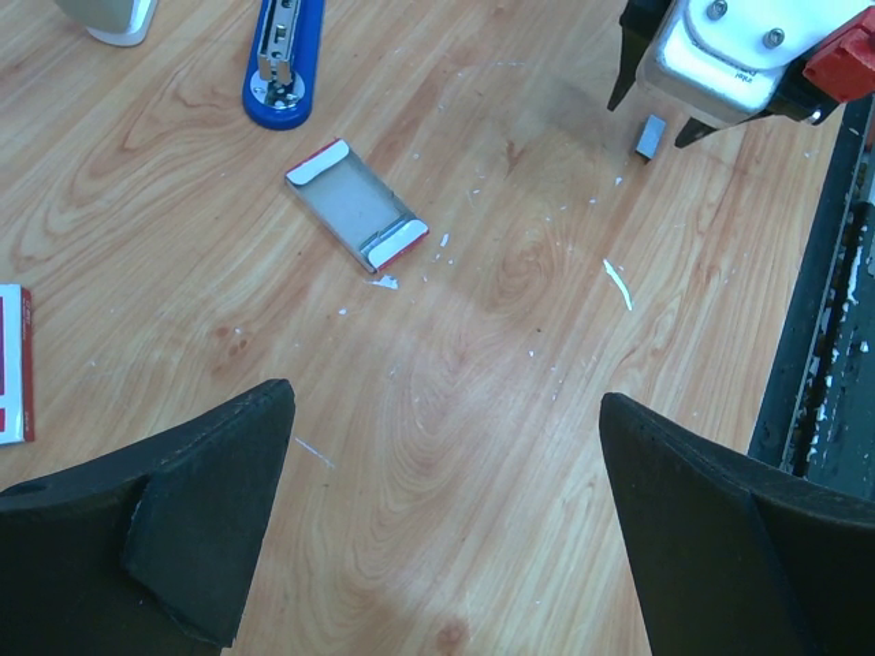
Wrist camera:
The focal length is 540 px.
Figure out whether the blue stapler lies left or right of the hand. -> Left.
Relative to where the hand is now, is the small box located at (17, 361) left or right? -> Left.
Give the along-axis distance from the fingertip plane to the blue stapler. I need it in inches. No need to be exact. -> 8 in.
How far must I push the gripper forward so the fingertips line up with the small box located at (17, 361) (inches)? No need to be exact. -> 2 in.
